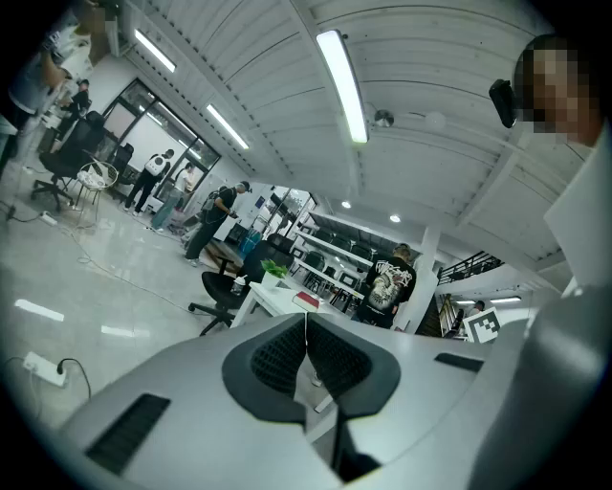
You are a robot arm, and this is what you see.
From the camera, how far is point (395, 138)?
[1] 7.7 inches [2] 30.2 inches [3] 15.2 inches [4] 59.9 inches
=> [4]
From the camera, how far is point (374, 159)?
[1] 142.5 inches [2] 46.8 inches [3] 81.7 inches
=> [3]
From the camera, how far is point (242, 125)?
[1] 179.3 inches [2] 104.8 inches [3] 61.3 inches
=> [2]
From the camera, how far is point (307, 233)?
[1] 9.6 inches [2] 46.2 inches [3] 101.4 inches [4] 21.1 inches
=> [3]
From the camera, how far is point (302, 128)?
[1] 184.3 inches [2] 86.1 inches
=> [2]
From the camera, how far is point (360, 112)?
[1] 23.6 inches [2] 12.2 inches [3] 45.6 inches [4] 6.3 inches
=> [3]
